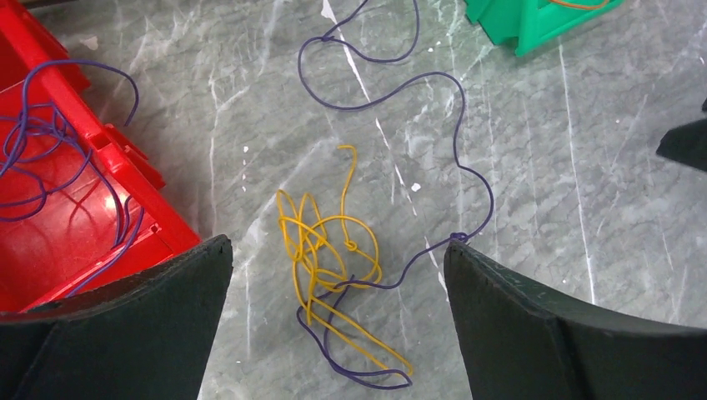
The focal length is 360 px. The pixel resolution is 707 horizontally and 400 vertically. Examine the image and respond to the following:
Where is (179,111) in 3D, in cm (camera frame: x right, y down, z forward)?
(-12.4, -6.6, 25.8)

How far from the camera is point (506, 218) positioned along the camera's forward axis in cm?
28.0

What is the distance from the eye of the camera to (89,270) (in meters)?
0.187

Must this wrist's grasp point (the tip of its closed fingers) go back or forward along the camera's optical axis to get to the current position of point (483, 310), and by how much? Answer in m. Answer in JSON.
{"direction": "back", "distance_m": 0.045}

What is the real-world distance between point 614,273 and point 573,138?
115 millimetres

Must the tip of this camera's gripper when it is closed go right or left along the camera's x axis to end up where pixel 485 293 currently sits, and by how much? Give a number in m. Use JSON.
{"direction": "right", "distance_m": 0.044}

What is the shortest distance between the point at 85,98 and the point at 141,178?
0.126 m

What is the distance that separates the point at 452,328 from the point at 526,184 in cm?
13.0

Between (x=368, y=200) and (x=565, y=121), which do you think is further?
(x=565, y=121)

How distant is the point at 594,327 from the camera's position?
6.0cm

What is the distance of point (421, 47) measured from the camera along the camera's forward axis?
30.2 cm

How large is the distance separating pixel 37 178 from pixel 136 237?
9.7 cm

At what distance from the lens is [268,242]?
0.248 metres

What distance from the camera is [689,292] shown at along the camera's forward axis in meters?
0.291

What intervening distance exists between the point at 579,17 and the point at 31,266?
16.94 inches

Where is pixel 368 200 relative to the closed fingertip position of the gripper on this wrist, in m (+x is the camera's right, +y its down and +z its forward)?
(0.018, -0.019, 0.116)

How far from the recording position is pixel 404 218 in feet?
0.875

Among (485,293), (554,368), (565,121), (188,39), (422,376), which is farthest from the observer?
(565,121)

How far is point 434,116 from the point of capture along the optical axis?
28.9 cm

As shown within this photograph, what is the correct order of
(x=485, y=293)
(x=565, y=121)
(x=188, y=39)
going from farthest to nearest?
(x=565, y=121), (x=188, y=39), (x=485, y=293)

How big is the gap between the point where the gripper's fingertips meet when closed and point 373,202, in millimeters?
119

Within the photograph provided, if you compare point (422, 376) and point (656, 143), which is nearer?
point (422, 376)

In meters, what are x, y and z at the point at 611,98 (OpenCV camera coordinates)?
(0.234, -0.094, 0.322)

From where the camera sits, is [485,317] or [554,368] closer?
[554,368]

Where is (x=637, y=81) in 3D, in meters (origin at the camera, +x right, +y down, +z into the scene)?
(0.265, -0.113, 0.331)

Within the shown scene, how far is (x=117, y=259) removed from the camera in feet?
0.617

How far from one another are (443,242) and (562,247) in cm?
9.9
